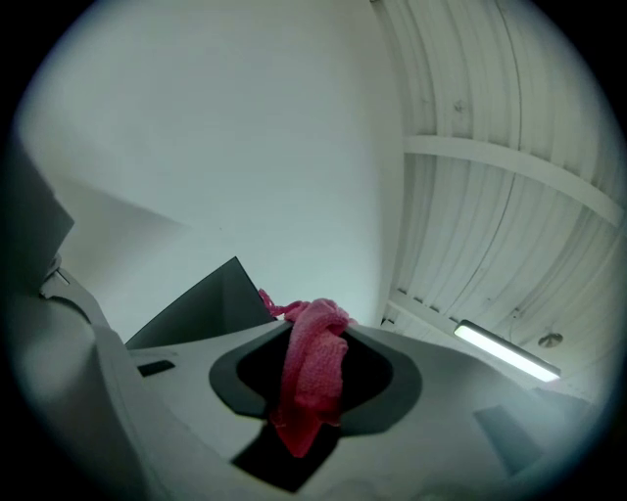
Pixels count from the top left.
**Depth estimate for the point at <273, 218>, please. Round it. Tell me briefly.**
About 43 cm from the camera.

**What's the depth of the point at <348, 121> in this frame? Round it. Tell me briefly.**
It's 44 cm away.

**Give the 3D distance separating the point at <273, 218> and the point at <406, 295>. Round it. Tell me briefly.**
About 193 cm apart.

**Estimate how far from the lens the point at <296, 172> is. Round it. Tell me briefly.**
Its depth is about 41 cm.

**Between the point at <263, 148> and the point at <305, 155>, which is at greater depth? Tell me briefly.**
Probably the point at <305, 155>.

